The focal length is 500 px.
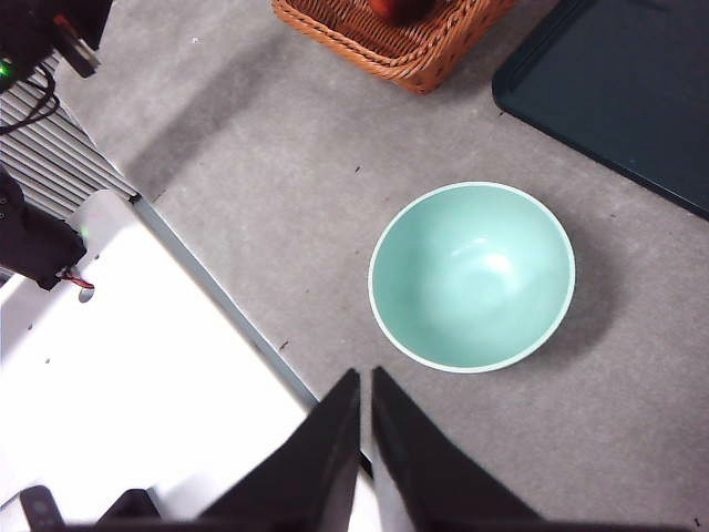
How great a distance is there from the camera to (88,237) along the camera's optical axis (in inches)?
19.94

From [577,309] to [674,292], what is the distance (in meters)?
0.054

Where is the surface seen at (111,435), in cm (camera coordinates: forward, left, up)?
(40.5, 20.3, -13.8)

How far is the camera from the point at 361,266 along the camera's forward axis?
385 mm

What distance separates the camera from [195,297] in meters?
0.429

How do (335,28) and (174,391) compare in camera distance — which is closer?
(174,391)

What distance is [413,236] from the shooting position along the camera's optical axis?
0.334 meters

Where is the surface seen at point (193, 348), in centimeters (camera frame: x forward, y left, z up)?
(41.0, 13.9, -6.9)

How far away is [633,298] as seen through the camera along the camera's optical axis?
0.307 meters

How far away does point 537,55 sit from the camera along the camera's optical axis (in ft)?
1.294

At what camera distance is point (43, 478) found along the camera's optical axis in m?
0.414

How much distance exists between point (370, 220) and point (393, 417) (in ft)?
1.017

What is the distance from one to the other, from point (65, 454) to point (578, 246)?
432 mm

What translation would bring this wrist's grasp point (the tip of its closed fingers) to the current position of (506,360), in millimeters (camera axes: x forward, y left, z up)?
(123, -70, -18)

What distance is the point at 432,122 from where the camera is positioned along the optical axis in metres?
0.410

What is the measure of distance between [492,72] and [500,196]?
0.155 metres

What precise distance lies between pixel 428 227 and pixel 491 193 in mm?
49

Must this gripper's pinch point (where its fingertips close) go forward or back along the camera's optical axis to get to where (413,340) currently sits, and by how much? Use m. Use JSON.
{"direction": "forward", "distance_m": 0.185}

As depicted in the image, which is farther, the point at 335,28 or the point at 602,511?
the point at 335,28

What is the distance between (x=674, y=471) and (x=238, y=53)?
52.1 cm

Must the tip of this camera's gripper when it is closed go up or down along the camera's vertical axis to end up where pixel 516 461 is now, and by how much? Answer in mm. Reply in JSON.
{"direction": "down", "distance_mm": 87}

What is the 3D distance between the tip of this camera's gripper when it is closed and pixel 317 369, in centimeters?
24.8

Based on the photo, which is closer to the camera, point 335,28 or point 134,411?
point 134,411

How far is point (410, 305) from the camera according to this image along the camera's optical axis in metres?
0.338

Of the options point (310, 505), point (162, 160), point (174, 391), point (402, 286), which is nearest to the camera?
point (310, 505)

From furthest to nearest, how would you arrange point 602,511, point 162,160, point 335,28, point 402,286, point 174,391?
point 162,160 > point 335,28 > point 174,391 > point 402,286 > point 602,511

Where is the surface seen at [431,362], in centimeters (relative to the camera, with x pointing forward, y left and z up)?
(27.3, -3.7, -5.4)
